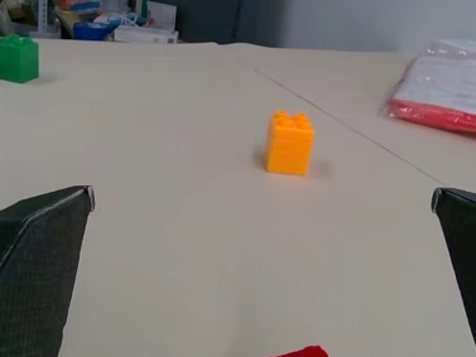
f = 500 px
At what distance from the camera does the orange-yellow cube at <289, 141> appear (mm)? 371 millimetres.
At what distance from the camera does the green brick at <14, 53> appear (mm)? 479 millimetres.
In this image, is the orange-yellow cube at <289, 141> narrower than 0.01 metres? No.
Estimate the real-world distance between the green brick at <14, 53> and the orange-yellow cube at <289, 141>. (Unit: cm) 29.0 centimetres.
